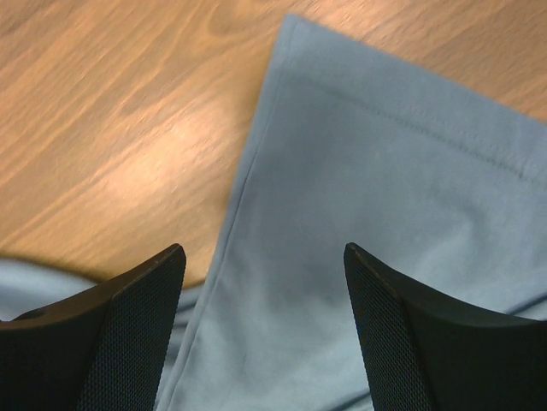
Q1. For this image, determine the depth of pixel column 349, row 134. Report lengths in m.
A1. 0.152

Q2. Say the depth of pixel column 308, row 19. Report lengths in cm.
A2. 13.7

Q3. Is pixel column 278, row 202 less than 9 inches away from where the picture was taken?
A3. Yes

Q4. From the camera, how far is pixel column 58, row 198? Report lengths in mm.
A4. 180

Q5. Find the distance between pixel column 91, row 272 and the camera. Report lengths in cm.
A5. 19.7

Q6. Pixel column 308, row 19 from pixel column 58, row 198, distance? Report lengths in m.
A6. 0.156

